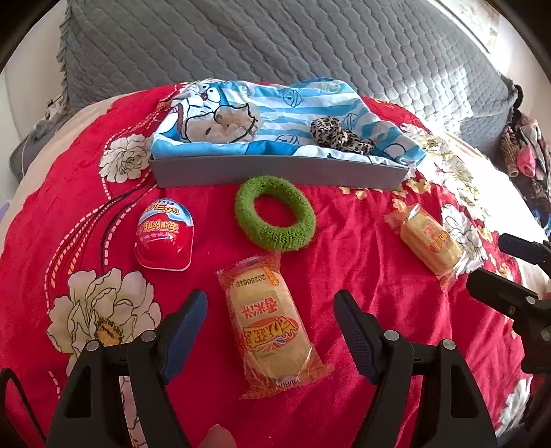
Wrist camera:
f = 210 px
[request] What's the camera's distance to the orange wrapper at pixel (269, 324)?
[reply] 12.1 cm
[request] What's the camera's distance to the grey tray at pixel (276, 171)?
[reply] 21.0 cm
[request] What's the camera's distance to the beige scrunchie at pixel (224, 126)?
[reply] 21.7 cm
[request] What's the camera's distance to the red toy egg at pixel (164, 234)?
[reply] 14.2 cm
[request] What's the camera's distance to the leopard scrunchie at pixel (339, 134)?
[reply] 22.0 cm
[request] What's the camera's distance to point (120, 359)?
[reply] 5.7 cm
